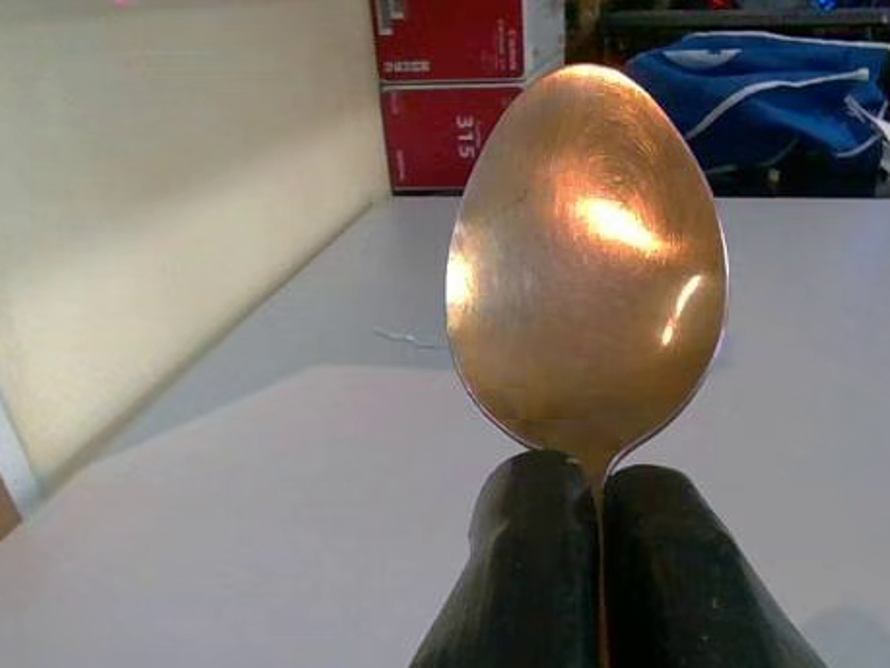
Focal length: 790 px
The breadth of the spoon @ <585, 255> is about 4.5 cm.
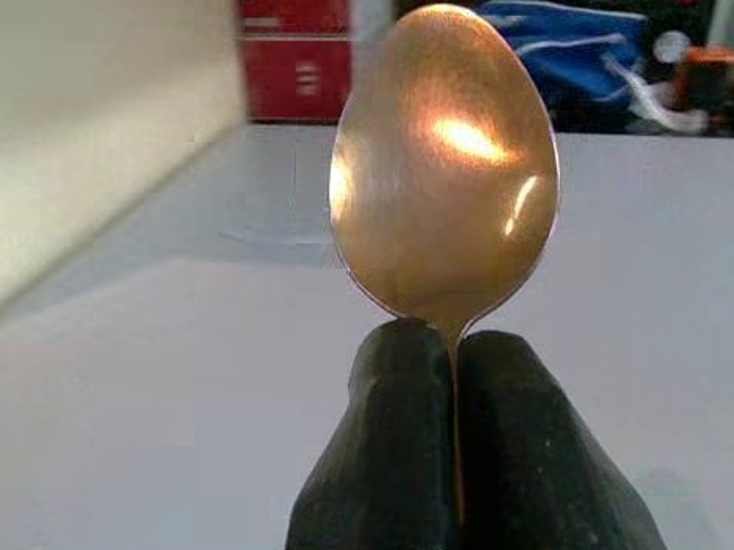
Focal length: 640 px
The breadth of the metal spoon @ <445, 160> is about 4.4 cm.
